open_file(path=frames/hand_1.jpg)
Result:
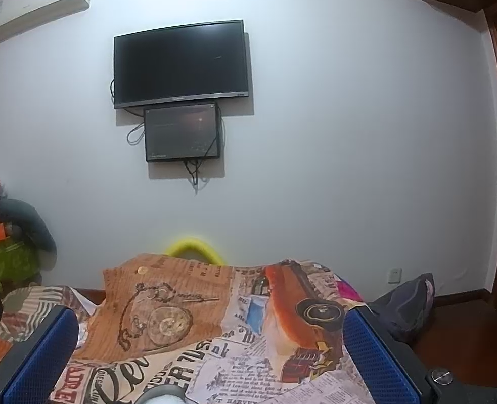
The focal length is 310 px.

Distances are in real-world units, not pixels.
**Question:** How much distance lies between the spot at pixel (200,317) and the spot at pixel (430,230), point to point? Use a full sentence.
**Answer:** Measured in 3D, the distance from the spot at pixel (200,317) to the spot at pixel (430,230) is 1.59 m.

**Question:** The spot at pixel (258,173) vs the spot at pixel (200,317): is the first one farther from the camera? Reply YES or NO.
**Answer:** YES.

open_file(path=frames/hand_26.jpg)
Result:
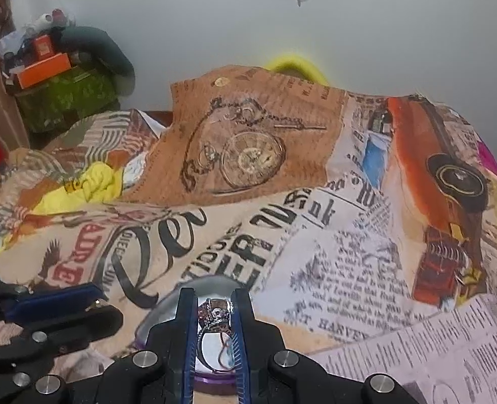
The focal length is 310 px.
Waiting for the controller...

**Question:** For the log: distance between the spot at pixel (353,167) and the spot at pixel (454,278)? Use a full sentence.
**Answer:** In the real scene, the spot at pixel (353,167) and the spot at pixel (454,278) are separated by 0.28 m, point to point.

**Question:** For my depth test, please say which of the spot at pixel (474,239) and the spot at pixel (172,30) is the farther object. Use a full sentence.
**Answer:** Looking at the spot at pixel (474,239) and the spot at pixel (172,30), the one further back is the spot at pixel (172,30).

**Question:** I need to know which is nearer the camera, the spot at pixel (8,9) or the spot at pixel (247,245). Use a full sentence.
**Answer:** Looking at the spot at pixel (8,9) and the spot at pixel (247,245), the camera sits closer to the spot at pixel (247,245).

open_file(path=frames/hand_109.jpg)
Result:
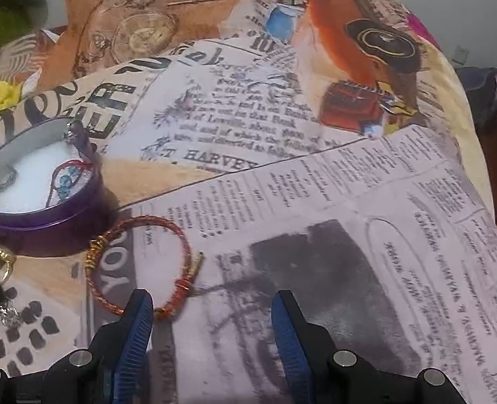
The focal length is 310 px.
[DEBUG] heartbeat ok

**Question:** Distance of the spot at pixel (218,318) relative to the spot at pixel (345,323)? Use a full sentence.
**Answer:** The Euclidean distance from the spot at pixel (345,323) to the spot at pixel (218,318) measures 0.06 m.

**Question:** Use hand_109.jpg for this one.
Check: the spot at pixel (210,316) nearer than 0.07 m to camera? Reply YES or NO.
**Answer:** NO.

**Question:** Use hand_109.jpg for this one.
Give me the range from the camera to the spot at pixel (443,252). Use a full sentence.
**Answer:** The picture puts the spot at pixel (443,252) at a depth of 0.15 m.

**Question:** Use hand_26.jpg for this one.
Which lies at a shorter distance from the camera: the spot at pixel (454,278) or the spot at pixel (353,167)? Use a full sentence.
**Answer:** Of the spot at pixel (353,167) and the spot at pixel (454,278), the one nearer the lens is the spot at pixel (454,278).

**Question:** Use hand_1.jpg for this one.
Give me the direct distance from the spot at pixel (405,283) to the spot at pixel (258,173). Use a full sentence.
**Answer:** The spot at pixel (405,283) and the spot at pixel (258,173) are 1.08 m apart.

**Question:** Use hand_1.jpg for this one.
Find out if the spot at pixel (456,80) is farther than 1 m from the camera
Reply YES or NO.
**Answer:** YES.

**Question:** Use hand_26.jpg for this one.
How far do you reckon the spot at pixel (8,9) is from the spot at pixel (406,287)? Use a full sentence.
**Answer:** The distance of the spot at pixel (8,9) from the spot at pixel (406,287) is about 2.45 m.

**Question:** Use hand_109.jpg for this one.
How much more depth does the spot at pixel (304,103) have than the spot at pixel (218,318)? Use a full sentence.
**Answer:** Seen from the camera, the spot at pixel (304,103) lies further off than the spot at pixel (218,318) by about 0.11 m.

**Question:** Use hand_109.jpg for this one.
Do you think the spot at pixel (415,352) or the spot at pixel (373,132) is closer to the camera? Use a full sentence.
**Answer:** Comparing the spot at pixel (415,352) and the spot at pixel (373,132), the smaller distance from the camera belongs to the spot at pixel (415,352).

